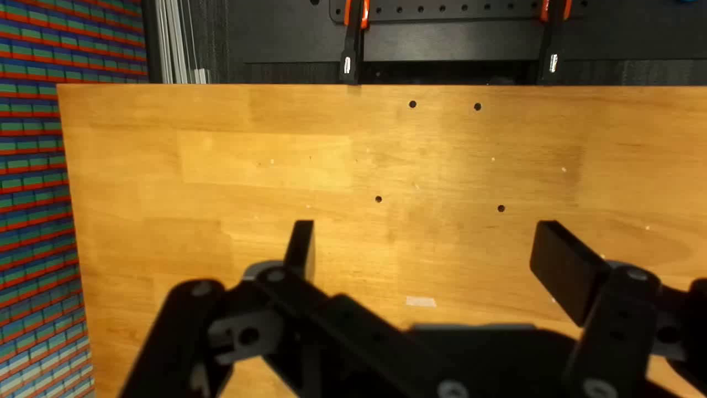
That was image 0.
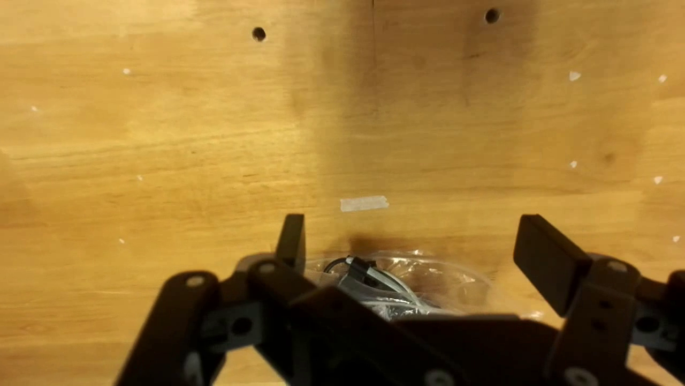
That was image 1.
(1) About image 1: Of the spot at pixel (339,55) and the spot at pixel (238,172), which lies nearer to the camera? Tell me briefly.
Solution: The spot at pixel (339,55) is the nearer one.
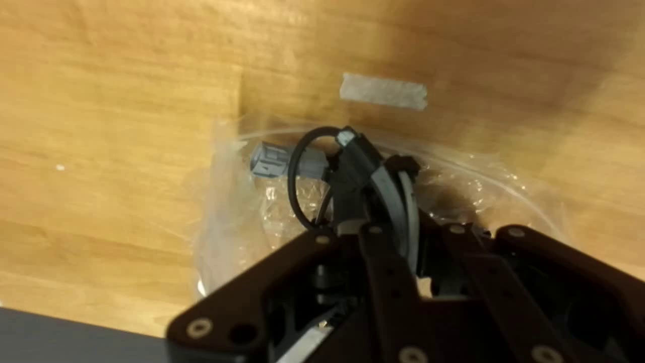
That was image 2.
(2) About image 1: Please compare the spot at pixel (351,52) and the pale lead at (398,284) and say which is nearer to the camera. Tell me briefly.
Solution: The spot at pixel (351,52), it seems.
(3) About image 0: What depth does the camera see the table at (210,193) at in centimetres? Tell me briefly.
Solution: Roughly 62.3 cm.
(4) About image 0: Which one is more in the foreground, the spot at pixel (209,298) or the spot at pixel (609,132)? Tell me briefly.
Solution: The nearer one is the spot at pixel (209,298).
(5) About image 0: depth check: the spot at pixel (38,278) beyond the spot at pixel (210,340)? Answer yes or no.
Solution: Yes.
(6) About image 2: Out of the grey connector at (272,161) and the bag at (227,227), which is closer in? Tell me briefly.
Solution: The grey connector is in front.
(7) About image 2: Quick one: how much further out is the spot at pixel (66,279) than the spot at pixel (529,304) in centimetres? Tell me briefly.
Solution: 23.9 cm behind.
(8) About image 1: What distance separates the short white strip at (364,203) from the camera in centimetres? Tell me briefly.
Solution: Looks like 33.2 cm.
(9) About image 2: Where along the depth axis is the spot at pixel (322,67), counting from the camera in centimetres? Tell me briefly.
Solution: The depth is 17.0 cm.
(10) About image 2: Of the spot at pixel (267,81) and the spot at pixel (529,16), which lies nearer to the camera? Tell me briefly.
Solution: The spot at pixel (529,16) is in front.
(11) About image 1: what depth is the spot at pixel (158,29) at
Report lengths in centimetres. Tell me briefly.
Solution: Its depth is about 27.1 cm.
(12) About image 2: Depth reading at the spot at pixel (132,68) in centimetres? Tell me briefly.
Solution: 18.3 cm.
